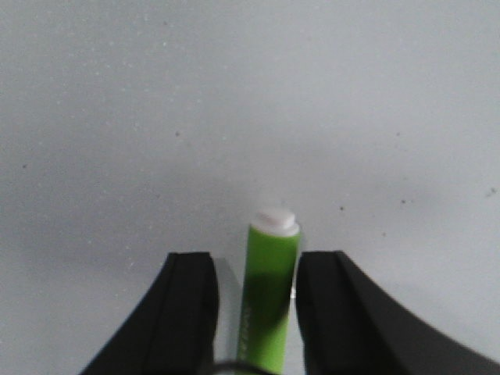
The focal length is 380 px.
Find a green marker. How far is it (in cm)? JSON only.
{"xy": [275, 230], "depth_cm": 11.0}
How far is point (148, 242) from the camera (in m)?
0.127
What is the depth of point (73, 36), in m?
0.116
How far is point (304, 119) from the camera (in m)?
0.122
